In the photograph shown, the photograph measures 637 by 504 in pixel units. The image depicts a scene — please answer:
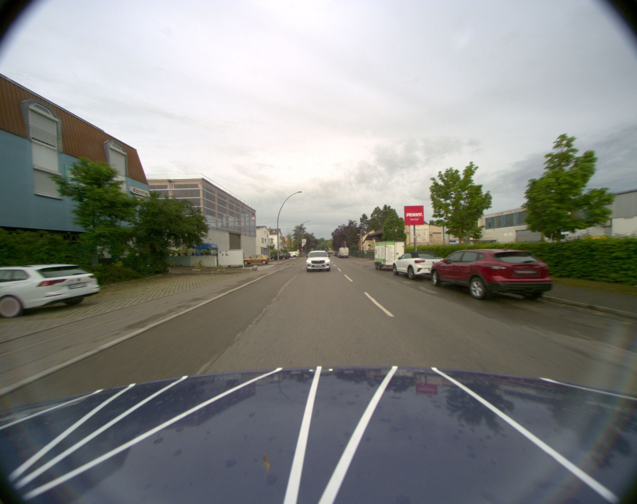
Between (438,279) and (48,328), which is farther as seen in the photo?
(438,279)

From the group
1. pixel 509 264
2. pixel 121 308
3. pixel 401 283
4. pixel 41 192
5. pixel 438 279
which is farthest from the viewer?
pixel 41 192

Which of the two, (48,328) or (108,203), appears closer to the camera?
(48,328)

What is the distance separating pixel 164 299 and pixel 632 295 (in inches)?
598

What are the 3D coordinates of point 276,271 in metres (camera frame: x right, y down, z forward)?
(-3.91, 1.51, 20.09)

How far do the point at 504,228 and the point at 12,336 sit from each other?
7211 cm

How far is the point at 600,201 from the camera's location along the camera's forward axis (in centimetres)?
877

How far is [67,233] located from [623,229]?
209ft

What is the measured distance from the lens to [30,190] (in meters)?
12.2

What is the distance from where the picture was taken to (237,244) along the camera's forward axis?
1720 inches

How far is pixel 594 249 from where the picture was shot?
7847 mm

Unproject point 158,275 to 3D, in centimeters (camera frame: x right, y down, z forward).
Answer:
(-1250, 159, 1729)

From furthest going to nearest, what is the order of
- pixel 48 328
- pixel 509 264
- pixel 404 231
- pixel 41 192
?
pixel 404 231
pixel 41 192
pixel 509 264
pixel 48 328

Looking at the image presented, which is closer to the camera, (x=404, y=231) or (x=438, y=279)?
(x=438, y=279)

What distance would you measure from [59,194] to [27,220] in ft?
8.01

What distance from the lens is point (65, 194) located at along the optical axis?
11.9 m

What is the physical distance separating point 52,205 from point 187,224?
22.8ft

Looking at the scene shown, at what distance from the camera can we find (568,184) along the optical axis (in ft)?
28.9

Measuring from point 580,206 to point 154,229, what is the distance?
24093 mm

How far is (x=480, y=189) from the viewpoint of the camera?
15.2 m

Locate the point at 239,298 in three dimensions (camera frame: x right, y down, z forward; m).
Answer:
(-3.05, 1.67, 8.52)

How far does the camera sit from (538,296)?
632cm

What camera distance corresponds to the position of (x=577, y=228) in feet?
28.2
